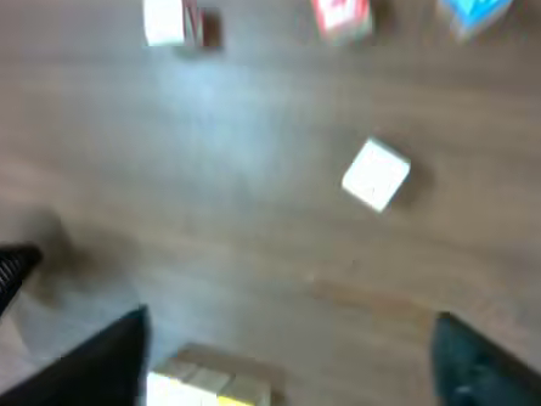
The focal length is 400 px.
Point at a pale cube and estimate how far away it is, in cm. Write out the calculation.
Position in the image: (375, 172)
Opposite edges: (353, 159), (397, 189)
Apparent size = sqrt((397 - 353)^2 + (189 - 159)^2) = 53 px
Actual size: about 3.1 cm
Distance = focal length * actual size / apparent size = 400 * 3.1 / 53 = 23.4 cm
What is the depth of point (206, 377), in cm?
29.9
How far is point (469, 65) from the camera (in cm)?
24.1
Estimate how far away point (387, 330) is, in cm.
26.7
